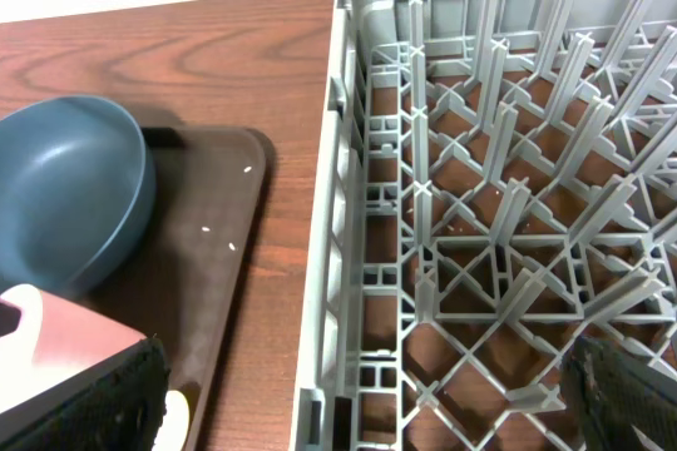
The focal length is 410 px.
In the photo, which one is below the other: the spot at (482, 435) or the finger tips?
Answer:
the spot at (482, 435)
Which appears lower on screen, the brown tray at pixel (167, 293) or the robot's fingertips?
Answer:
the robot's fingertips
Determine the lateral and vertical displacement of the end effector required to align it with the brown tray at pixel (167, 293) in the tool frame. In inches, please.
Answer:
6.0 inches left and 4.4 inches down
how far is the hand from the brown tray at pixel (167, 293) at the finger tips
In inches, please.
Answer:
10.8 inches
